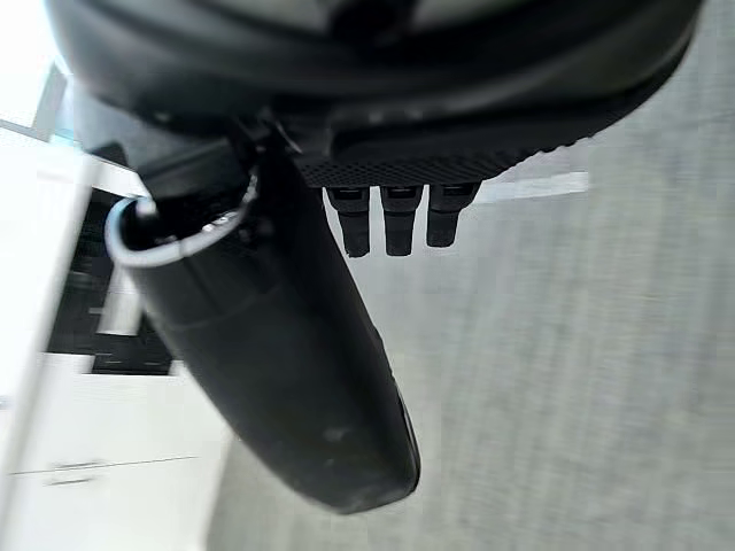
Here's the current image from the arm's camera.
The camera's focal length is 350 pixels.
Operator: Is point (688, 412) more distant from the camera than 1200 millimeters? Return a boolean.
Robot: False
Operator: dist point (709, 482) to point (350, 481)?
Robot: 693 millimeters.
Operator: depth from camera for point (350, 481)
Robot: 74 millimeters.
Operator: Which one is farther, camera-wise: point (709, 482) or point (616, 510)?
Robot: Point (616, 510).
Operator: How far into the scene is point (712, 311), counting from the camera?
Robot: 526 millimeters.
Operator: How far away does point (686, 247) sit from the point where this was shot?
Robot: 568 millimeters.
